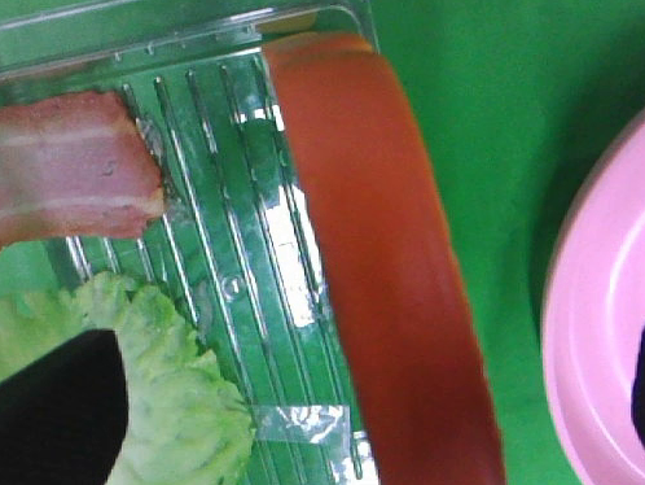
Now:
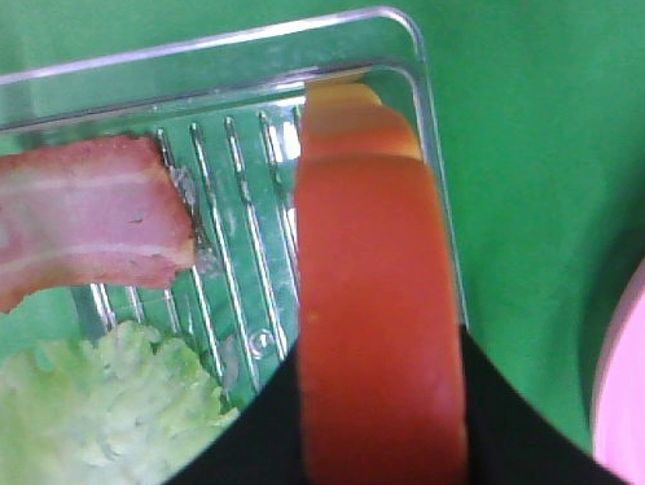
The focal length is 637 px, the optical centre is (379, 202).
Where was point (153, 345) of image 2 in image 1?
[129, 293]
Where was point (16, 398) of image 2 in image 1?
[0, 338]
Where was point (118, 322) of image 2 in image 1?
[94, 273]
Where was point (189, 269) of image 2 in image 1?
[160, 217]
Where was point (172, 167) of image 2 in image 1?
[139, 120]
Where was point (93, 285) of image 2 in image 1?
[69, 239]
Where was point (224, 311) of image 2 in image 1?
[196, 258]
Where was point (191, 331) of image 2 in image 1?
[165, 279]
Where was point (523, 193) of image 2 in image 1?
[471, 133]
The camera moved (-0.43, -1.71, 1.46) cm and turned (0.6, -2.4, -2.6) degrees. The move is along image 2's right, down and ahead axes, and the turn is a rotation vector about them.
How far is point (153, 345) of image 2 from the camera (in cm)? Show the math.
Match in image 1: (129, 293)
Lens distortion: small
Corrected for the turn = (129, 293) rotated by (-0.6, 2.4, 2.6) degrees = (155, 288)
Parallax in y = 288 - 345 = -57 px
Pixels from centre = 288 - 202 = 86 px
Depth = (focal length × move down - pixels from centre × move ahead) / parallax = (637 × (-1.71) - 86 × 1.46) / (-57) = (-1089.27 - 125.56) / (-57) = -1214.83 / (-57) = 21.3 cm
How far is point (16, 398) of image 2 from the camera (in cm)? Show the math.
Match in image 1: (0, 338)
Lens distortion: small
Corrected for the turn = (0, 338) rotated by (-0.6, 2.4, 2.6) degrees = (29, 325)
Parallax in y = 325 - 398 = -73 px
Pixels from centre = 325 - 202 = 123 px
Depth = (focal length × move down - pixels from centre × move ahead) / parallax = (637 × (-1.71) - 123 × 1.46) / (-73) = (-1089.27 - 179.58) / (-73) = -1268.85 / (-73) = 17.4 cm
